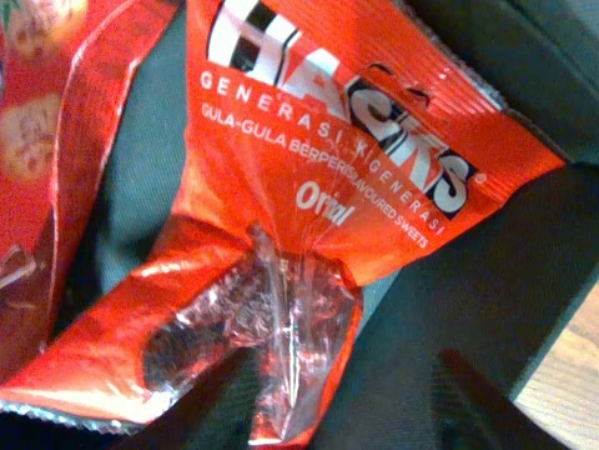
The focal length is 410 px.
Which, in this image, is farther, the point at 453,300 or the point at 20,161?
the point at 453,300

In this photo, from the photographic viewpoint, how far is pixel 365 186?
0.123 m

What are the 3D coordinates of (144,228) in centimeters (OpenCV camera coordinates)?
(-5.4, 0.1, 15.0)

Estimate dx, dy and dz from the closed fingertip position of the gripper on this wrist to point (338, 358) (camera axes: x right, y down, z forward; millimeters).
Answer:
(4, 9, 35)

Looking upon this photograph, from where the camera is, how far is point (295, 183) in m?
0.119

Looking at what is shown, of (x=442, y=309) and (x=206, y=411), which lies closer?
(x=206, y=411)

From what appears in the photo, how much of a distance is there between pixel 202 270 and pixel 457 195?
83 millimetres

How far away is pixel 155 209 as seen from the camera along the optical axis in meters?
0.148

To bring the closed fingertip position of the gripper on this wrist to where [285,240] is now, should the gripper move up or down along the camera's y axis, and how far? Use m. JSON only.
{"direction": "up", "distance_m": 0.029}

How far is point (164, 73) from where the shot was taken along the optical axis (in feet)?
0.446

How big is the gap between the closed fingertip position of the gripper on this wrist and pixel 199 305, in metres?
0.046

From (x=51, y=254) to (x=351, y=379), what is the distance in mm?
114

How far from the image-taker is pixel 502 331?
0.359 feet

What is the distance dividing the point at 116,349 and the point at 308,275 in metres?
0.056

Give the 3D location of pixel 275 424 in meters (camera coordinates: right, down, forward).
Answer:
(-0.007, 0.062, 0.127)

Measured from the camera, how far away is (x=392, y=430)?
0.429 ft

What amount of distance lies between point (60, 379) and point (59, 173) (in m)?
0.056

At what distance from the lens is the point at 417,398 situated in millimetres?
128

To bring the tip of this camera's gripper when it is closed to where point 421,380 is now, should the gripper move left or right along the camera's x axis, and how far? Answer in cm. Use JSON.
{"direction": "right", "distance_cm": 3.1}

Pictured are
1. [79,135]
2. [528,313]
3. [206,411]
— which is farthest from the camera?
[79,135]

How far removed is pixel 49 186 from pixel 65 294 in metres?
0.048

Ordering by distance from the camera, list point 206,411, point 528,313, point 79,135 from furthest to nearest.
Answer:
point 79,135 > point 528,313 > point 206,411

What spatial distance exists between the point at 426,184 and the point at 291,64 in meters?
0.054

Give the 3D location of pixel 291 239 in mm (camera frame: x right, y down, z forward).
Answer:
(-2, 4, 122)

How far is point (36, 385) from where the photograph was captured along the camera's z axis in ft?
0.359

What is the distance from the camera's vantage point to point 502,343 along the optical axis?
0.108 m

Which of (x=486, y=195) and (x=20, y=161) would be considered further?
(x=486, y=195)
